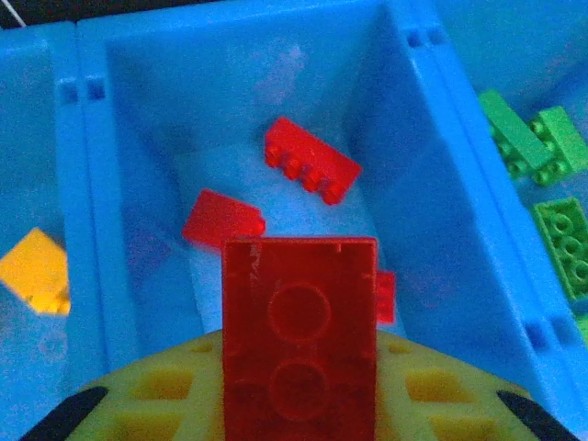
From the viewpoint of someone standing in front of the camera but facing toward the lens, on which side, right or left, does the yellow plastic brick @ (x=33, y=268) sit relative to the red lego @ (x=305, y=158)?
Right
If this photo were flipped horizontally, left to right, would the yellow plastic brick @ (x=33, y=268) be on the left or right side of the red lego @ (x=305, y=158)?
Right
